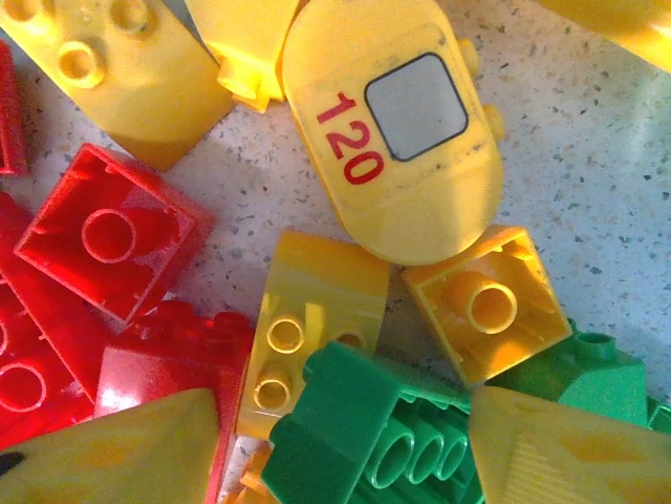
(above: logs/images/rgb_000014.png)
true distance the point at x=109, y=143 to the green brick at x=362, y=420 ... 4.0 inches
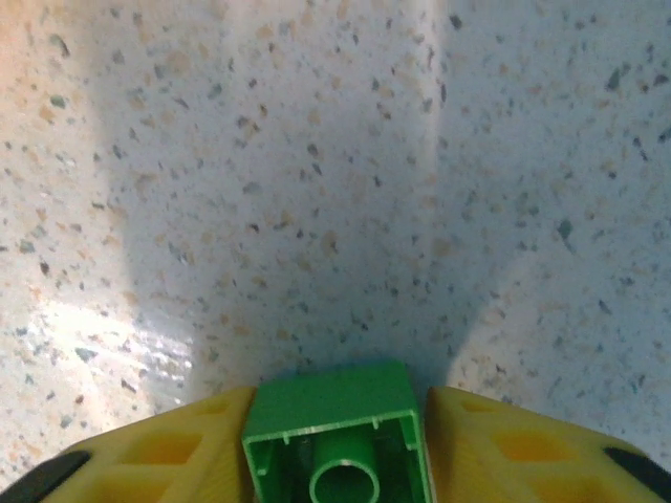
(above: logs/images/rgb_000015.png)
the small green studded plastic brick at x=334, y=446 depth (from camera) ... 3.2 inches
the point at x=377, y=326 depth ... 3.6 inches
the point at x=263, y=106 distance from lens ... 3.3 inches
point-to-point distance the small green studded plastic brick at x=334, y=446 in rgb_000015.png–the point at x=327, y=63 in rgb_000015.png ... 3.0 inches
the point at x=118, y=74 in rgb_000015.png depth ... 3.2 inches
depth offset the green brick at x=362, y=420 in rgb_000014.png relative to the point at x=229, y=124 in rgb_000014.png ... -1.7 inches
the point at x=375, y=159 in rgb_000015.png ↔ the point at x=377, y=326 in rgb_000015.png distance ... 1.4 inches
